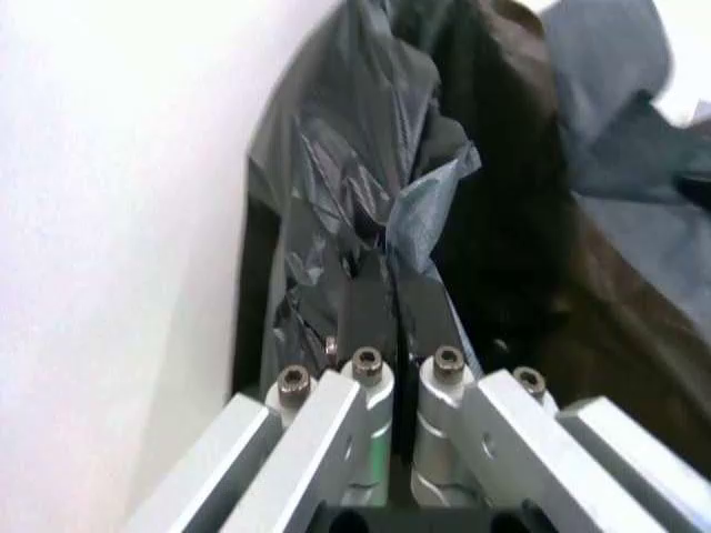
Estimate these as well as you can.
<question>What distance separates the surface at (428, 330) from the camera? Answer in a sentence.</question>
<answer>Its depth is about 10.3 cm.</answer>
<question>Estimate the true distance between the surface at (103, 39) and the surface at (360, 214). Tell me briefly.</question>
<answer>Looks like 22.5 cm.</answer>
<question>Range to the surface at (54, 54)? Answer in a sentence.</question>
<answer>The depth is 23.2 cm.</answer>
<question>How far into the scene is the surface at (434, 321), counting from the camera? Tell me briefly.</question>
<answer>10.6 cm or so.</answer>
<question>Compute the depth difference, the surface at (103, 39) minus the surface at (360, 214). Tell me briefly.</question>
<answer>10.3 cm.</answer>
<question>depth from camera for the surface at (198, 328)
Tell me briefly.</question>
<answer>Looks like 34.4 cm.</answer>
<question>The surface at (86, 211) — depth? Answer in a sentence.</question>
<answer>The camera is 27.1 cm from the surface at (86, 211).</answer>
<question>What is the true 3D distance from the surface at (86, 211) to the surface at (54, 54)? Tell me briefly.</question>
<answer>Just about 8.2 cm.</answer>
